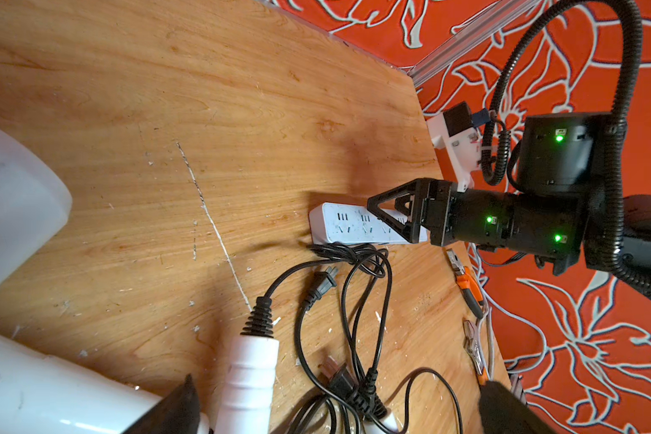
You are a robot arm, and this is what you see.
Q1. Is the gap between the fingertips and the white power strip smaller than 20 cm?
A1. No

Q2. Should the TCP slide left or right to align with the black plug at (x=323, y=283)?
A2. Left

